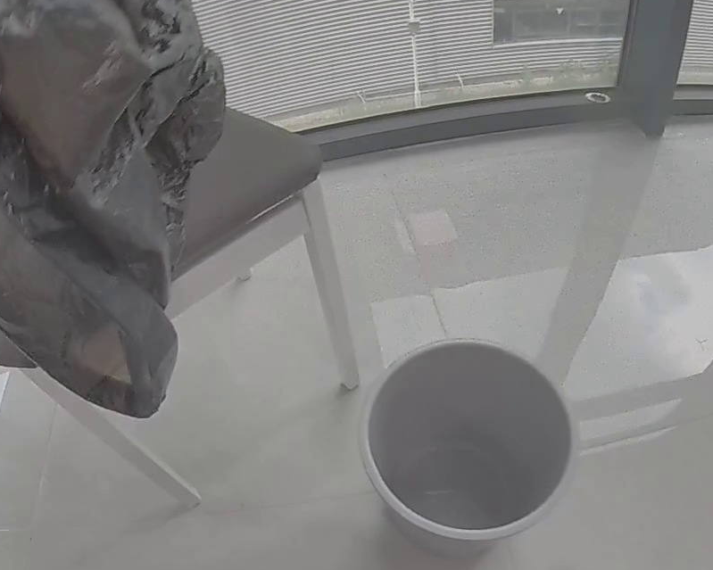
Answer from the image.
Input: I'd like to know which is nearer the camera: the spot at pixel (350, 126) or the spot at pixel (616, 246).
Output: the spot at pixel (616, 246)
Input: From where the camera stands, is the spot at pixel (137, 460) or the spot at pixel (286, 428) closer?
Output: the spot at pixel (137, 460)
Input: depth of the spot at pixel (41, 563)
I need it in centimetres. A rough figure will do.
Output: 58 cm
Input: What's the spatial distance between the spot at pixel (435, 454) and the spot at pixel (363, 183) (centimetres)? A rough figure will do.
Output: 74 cm
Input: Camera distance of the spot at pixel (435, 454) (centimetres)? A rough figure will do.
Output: 66 cm
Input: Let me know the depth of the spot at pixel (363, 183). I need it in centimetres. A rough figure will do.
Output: 119 cm
